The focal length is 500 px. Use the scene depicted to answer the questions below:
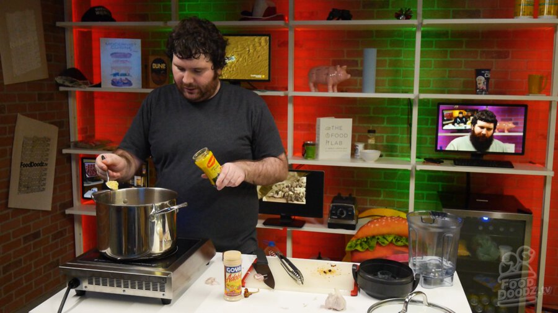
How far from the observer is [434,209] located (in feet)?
12.3

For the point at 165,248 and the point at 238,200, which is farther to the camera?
the point at 238,200

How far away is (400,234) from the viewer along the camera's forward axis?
3049mm

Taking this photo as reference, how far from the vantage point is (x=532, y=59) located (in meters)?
3.50

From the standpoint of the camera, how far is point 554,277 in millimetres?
3654

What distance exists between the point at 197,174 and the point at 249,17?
1.77 meters

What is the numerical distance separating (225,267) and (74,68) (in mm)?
2737

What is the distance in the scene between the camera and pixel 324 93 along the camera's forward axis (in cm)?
336

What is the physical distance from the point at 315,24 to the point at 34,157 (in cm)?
211

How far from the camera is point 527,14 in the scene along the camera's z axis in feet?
10.2

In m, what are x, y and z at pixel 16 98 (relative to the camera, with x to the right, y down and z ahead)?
(-1.69, -0.37, 3.20)

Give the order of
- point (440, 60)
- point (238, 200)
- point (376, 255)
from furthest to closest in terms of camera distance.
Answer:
point (440, 60) → point (376, 255) → point (238, 200)

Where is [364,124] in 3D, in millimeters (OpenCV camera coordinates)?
(648, -241, 3762)

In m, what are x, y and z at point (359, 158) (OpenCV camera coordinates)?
(0.57, 0.01, 3.54)

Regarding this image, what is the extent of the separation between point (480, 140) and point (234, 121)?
2058 mm

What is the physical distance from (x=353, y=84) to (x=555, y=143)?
4.84ft

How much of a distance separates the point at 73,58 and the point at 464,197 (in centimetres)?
305

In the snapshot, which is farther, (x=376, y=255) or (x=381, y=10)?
(x=381, y=10)

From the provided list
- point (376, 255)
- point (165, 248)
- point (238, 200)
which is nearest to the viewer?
point (165, 248)

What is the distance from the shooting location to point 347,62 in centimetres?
373

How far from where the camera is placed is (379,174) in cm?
380

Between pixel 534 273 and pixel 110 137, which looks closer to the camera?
pixel 534 273

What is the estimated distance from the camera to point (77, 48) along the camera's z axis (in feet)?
12.7
